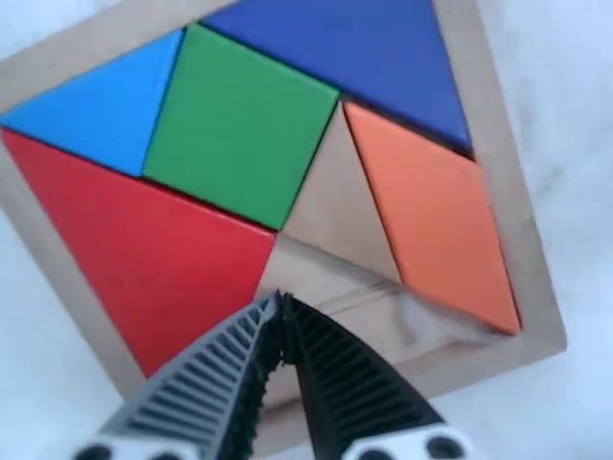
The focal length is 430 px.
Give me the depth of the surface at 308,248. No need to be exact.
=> Roughly 5 in from the viewpoint.
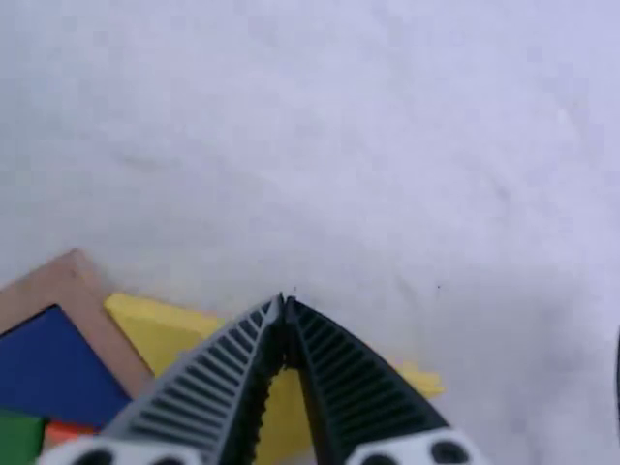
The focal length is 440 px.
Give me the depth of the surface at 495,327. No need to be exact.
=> Roughly 5 in from the viewpoint.
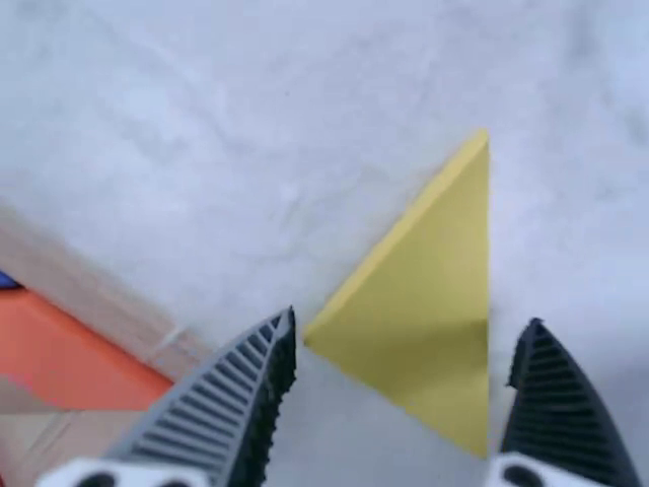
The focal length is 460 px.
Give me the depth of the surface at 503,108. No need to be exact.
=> Roughly 4 in from the viewpoint.
